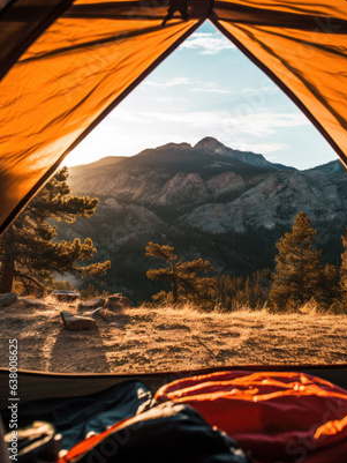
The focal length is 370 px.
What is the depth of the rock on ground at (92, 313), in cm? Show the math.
Opposite edges: (83, 313), (104, 313)
True size ≈ 35.9 cm
Apparent size = 104 - 83 = 21 px
Depth = focal length × true size / apparent size = 370 × 35.9 / 21 = 632.5 cm
